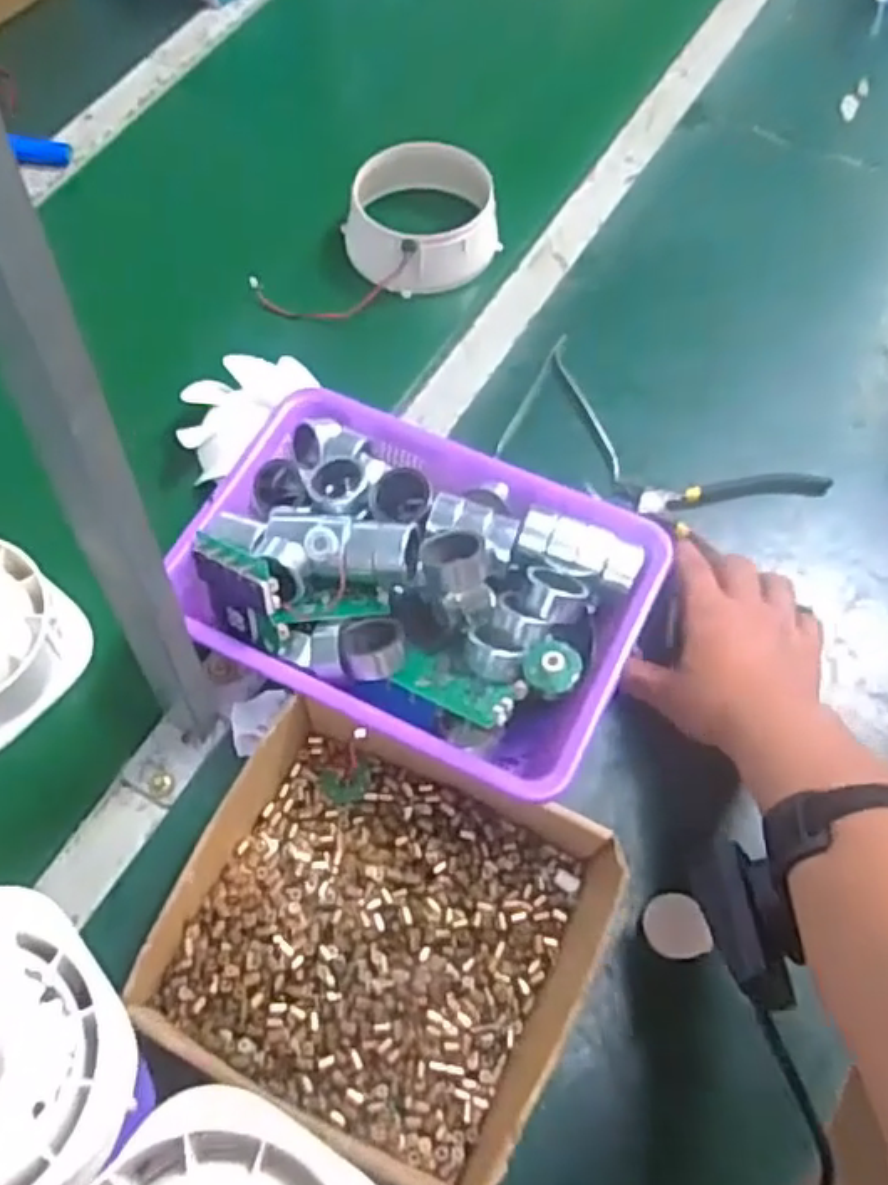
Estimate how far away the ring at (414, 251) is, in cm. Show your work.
Endpoints: (341, 227), (498, 227)
Physical size ≈ 12.8 cm
Size in the image = 498 − 341 = 157 px
Focal length ≈ 940 px
Depth = focal length × physical size ÷ size in the image = 940 × 12.8 ÷ 157 = 76.6 cm
